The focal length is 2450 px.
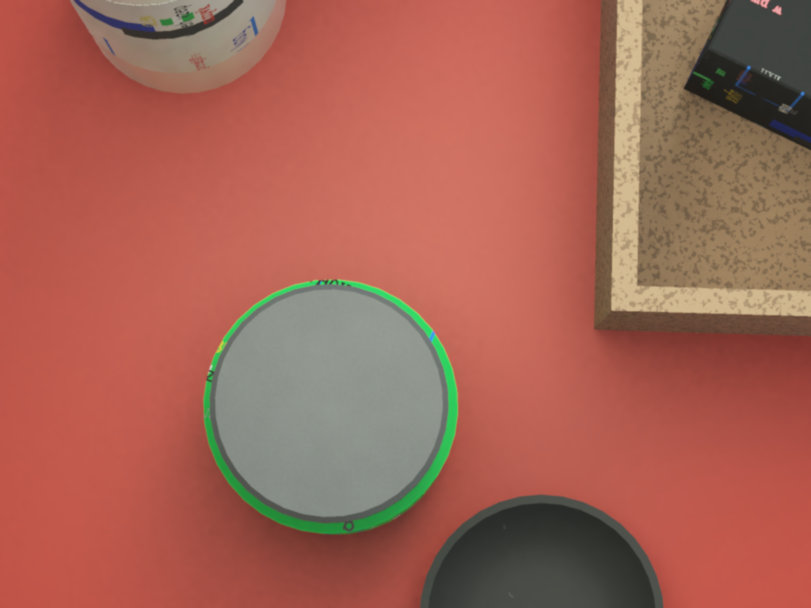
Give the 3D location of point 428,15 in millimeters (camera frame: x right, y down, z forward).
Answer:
(8, -108, 915)

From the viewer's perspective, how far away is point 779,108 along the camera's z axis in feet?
2.848

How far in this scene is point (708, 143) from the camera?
907 mm

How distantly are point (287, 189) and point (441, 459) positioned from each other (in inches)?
5.47

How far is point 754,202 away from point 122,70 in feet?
0.781

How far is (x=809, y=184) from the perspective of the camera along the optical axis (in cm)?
90.6

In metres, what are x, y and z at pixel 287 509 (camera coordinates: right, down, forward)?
(-0.039, 0.067, 0.803)

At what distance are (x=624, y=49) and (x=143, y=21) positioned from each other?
167 millimetres

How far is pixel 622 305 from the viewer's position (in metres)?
0.829

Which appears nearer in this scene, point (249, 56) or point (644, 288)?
point (644, 288)

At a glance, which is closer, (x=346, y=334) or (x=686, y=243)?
(x=346, y=334)

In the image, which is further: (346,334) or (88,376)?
(88,376)

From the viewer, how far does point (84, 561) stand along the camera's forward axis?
0.895 meters

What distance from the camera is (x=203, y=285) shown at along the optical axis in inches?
35.63

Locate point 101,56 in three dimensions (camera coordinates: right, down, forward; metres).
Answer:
(-0.113, -0.092, 0.913)

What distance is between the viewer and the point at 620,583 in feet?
2.903

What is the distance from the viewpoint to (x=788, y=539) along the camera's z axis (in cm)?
89.6

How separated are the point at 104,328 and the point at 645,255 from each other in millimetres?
201

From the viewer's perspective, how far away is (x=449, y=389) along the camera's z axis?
2.704ft

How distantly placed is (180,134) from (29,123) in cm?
5.6

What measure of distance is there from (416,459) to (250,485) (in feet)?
0.180
